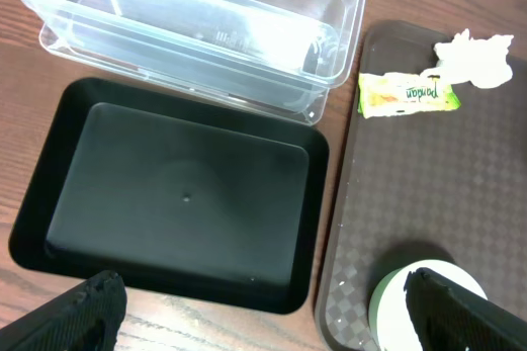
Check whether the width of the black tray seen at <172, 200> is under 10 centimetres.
no
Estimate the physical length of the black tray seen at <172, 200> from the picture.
about 27.7 centimetres
